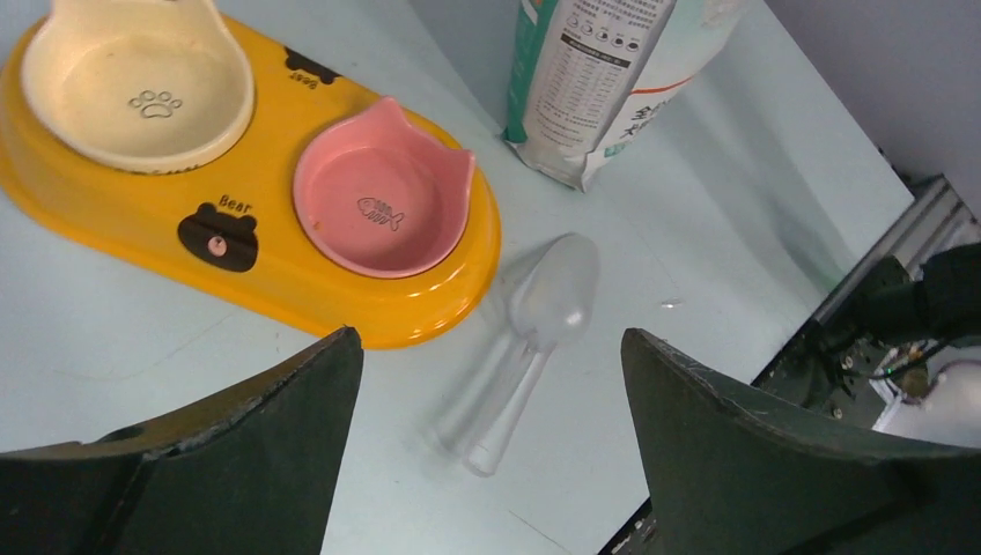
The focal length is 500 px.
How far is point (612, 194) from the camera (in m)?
0.499
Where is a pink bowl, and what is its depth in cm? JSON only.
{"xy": [380, 179], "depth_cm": 39.9}
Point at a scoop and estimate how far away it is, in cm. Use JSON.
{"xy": [550, 303], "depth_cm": 43.0}
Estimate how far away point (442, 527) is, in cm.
35.7
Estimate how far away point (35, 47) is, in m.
0.310
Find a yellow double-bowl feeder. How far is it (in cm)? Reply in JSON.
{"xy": [203, 155], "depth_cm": 32.7}
